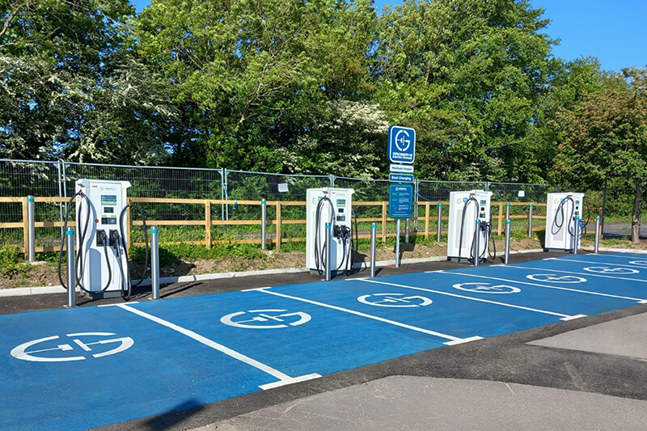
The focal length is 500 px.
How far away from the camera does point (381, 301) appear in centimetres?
845

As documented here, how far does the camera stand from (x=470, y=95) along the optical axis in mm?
29984

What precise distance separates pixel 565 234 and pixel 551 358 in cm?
1316

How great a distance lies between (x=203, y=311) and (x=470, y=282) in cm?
573

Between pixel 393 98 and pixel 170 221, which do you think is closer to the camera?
pixel 170 221

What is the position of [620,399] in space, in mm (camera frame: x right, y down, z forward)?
(2487, 1536, 4199)

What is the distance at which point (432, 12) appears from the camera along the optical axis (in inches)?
1195

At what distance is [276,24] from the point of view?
19.8 meters

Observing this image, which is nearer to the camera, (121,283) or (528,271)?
(121,283)

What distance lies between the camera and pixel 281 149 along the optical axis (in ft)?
69.0

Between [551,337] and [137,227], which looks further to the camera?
[137,227]

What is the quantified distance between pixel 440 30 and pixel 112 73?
799 inches

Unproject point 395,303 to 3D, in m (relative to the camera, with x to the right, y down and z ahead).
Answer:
(1.19, 1.45, 8.23)

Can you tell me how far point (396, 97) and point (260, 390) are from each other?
78.1 feet

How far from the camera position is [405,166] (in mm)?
12906

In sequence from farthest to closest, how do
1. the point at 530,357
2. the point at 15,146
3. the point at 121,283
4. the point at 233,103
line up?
the point at 233,103 > the point at 15,146 > the point at 121,283 > the point at 530,357

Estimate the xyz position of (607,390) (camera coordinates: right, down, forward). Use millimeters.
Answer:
(2494, 1533, 4402)

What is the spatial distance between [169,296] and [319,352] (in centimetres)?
435

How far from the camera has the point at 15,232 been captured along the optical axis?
32.9 ft

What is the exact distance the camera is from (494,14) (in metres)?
33.5

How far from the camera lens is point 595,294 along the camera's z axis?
916 cm

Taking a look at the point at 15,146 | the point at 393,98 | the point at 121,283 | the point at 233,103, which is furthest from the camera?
the point at 393,98

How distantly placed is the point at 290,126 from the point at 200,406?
19494 mm
